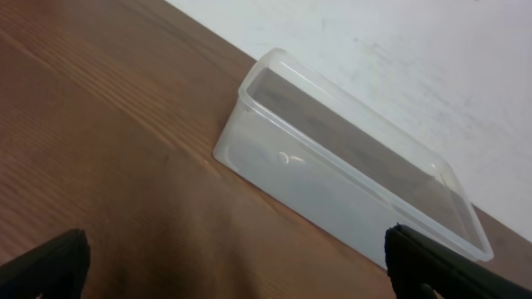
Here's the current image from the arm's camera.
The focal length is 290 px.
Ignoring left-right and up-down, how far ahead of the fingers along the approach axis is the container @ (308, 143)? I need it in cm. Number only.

17.7

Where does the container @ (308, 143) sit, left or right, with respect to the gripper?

right

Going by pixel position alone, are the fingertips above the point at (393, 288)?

yes

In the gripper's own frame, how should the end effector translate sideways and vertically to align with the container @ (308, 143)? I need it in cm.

5.8 right, 5.4 down

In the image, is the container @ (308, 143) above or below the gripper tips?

above

